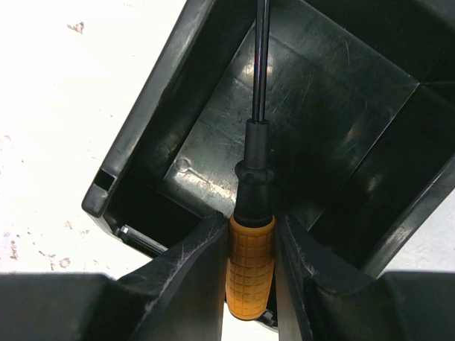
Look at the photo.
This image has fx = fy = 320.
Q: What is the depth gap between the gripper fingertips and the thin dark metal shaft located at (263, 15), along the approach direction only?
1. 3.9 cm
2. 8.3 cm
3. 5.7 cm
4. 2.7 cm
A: 4. 2.7 cm
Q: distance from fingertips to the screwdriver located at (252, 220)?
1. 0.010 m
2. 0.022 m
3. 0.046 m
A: 2. 0.022 m
